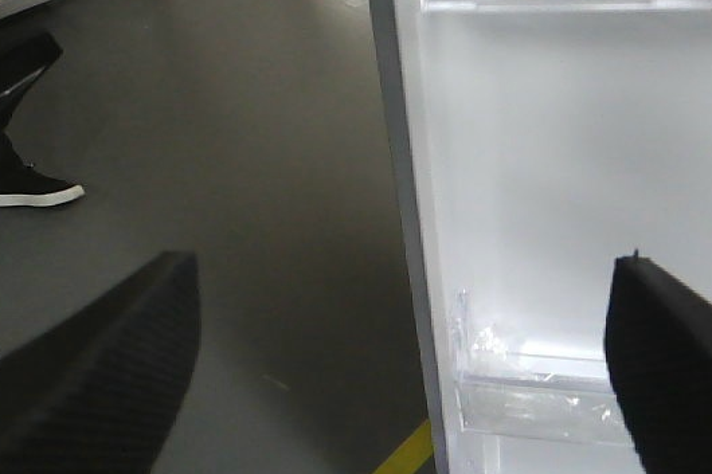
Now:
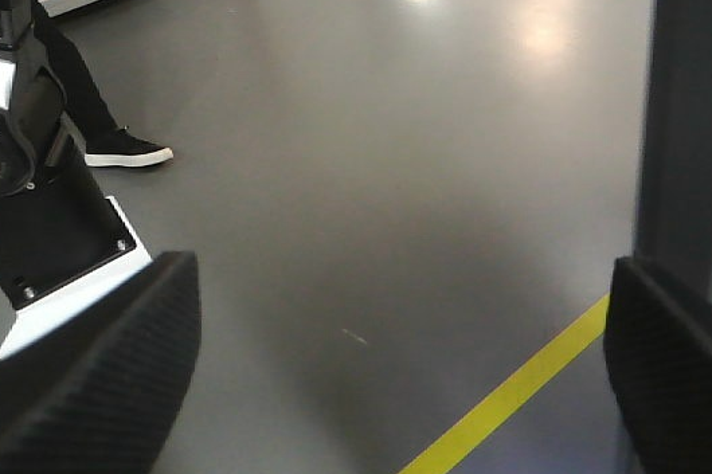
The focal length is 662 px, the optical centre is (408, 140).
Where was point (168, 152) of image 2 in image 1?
[79, 189]
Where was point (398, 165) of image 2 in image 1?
[318, 196]
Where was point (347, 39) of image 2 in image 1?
[267, 58]
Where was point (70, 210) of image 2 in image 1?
moved
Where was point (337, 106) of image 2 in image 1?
[257, 133]
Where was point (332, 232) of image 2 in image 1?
[251, 272]
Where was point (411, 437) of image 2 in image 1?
out of view
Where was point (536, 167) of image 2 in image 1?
hidden
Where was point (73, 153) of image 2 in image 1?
moved
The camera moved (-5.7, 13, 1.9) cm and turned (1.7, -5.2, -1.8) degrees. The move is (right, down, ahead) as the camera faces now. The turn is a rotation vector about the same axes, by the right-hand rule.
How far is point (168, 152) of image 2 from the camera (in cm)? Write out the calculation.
In image 1: (79, 189)
Lens distortion: small
With the camera's turn undone = (79, 189) rotated by (-1.7, 5.2, 1.8) degrees = (149, 197)
Disparity in y = 197 - 152 = 45 px
Pixels from centre = 197 - 140 = 57 px
Depth = (focal length * move down - pixels from centre * move ahead) / disparity = (662 * 13 - 57 * 1.9) / 45 = (8606 - 108.3) / 45 = 8497.7 / 45 = 188.8 cm
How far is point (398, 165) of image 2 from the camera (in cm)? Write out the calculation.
In image 1: (318, 196)
Lens distortion: small
With the camera's turn undone = (318, 196) rotated by (-1.7, 5.2, 1.8) degrees = (376, 213)
Disparity in y = 213 - 165 = 48 px
Pixels from centre = 213 - 140 = 73 px
Depth = (focal length * move down - pixels from centre * move ahead) / disparity = (662 * 13 - 73 * 1.9) / 48 = (8606 - 138.7) / 48 = 8467.3 / 48 = 176.4 cm
